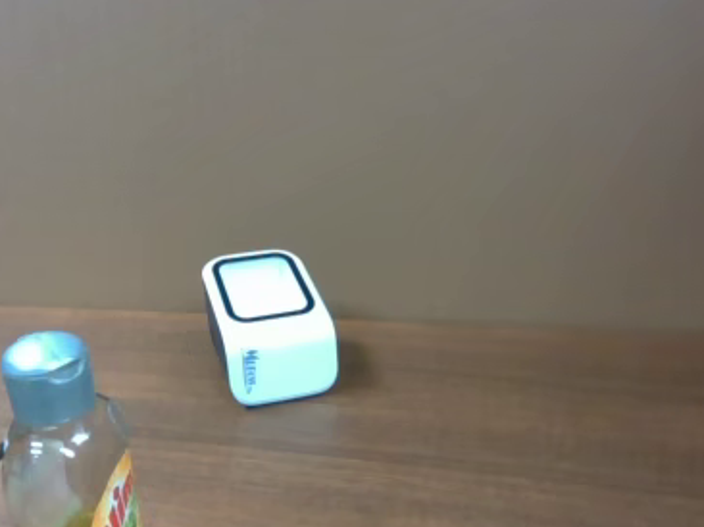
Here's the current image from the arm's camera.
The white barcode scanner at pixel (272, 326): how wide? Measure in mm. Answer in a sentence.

The white barcode scanner at pixel (272, 326) is approximately 94 mm in width.

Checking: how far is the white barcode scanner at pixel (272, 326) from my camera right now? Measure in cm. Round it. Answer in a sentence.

The white barcode scanner at pixel (272, 326) sits 48 cm from the camera.

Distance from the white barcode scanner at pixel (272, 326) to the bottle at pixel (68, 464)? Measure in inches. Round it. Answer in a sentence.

A string stretched from the bottle at pixel (68, 464) to the white barcode scanner at pixel (272, 326) would measure 11 in.

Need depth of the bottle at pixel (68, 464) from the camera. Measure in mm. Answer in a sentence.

The range from the camera to the bottle at pixel (68, 464) is 226 mm.

